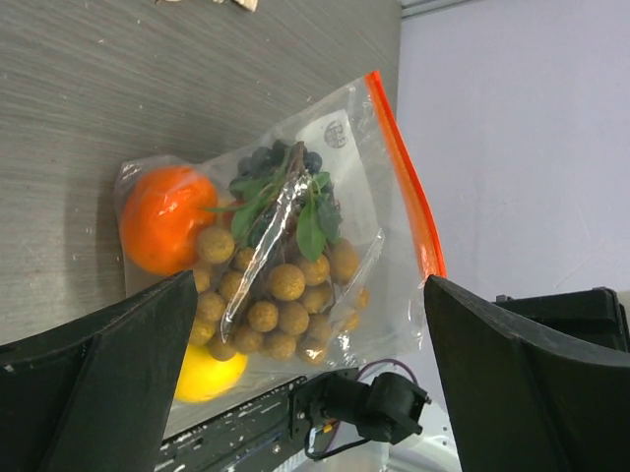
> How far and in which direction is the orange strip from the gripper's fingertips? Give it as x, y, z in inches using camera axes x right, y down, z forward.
(2.9, -0.2, 3.7)
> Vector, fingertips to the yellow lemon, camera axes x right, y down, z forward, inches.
(-3.2, 3.7, 5.9)
